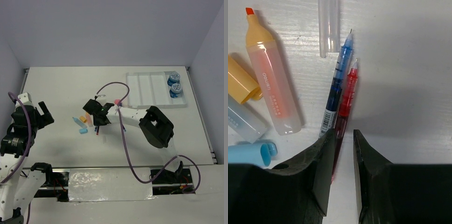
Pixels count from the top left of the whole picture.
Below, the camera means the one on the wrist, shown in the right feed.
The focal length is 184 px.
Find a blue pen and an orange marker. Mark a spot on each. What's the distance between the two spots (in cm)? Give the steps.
Blue pen: pixel (337, 84), depth: about 14.9 cm
Orange marker: pixel (272, 89), depth: about 14.8 cm
Gap across the image: about 5.3 cm
Depth gap = 14.9 - 14.8 = 0.1 cm
Straight-line distance = sqrt(gap across the image^2 + depth gap^2) = sqrt(5.3^2 + 0.1^2) = 5.3 cm
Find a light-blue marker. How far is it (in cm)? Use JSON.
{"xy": [230, 117], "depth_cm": 15.9}
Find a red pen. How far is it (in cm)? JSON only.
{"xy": [347, 93], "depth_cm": 15.2}
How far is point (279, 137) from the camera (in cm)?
17.6
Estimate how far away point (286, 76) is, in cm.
15.5
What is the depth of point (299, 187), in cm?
6.0
